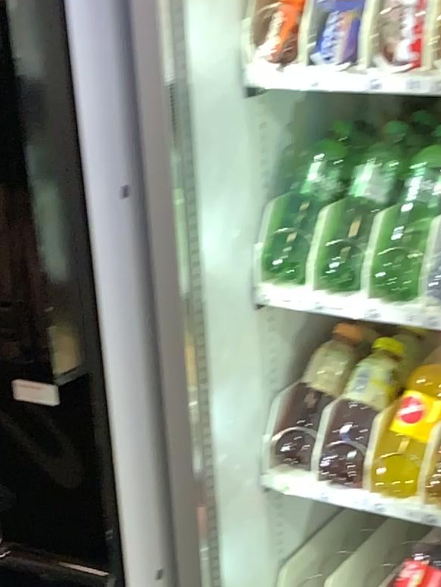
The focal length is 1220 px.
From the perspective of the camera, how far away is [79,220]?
141cm

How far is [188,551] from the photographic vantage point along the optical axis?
1604mm

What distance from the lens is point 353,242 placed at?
155cm

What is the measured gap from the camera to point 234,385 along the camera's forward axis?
1630 mm

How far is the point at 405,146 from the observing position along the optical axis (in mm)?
1612

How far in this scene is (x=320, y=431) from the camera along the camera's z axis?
1650 mm

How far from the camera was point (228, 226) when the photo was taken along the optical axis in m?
1.57

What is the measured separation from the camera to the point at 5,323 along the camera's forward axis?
4.63 feet

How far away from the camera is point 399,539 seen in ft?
6.17

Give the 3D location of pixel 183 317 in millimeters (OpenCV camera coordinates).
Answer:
(-46, 30, 1508)
